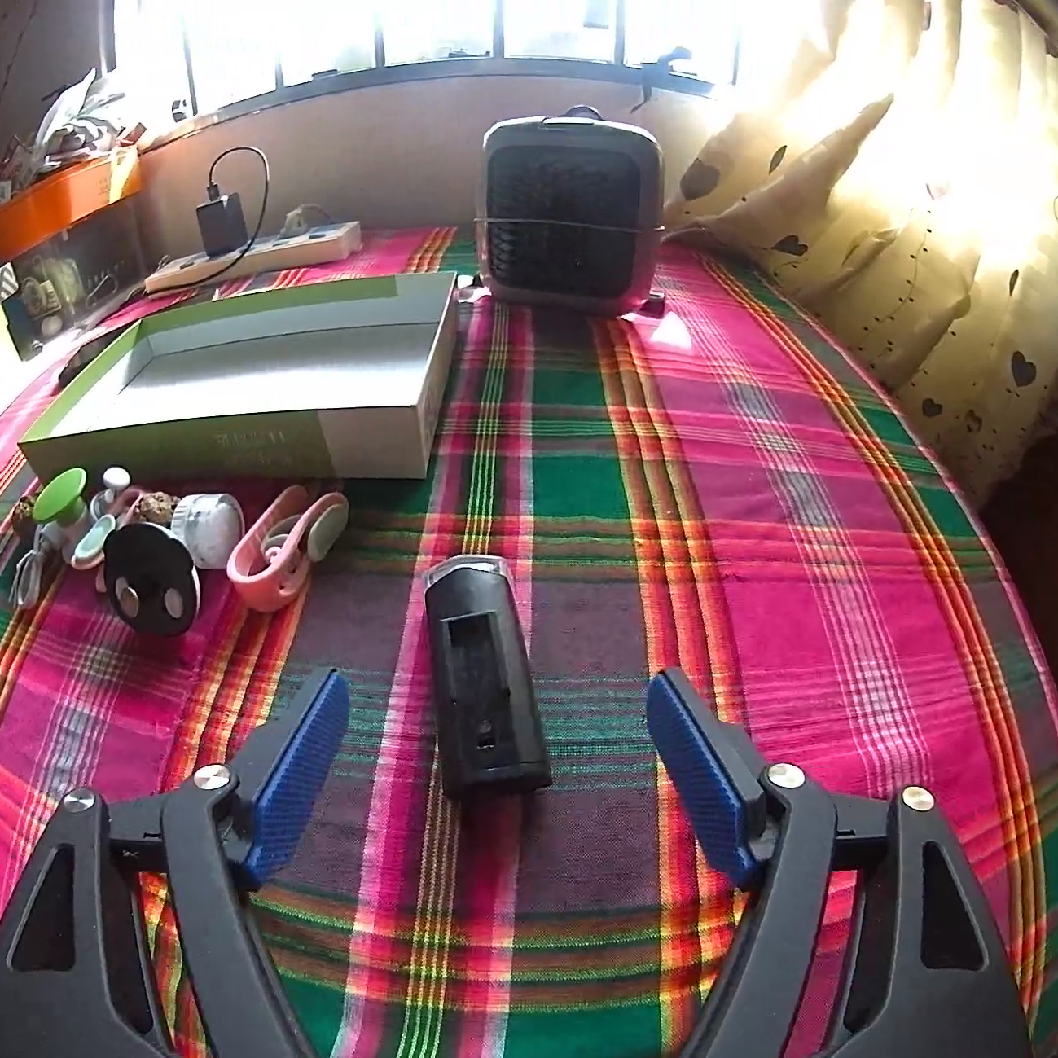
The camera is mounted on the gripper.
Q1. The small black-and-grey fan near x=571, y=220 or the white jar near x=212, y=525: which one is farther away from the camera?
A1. small black-and-grey fan

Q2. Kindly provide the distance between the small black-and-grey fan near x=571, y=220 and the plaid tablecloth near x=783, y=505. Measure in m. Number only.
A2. 0.203

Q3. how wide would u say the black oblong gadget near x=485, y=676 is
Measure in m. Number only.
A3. 0.024

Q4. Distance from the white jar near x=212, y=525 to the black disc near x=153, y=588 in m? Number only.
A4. 0.031

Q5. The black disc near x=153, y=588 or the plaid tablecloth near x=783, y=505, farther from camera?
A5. plaid tablecloth

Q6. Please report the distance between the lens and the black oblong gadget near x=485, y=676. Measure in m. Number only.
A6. 0.120

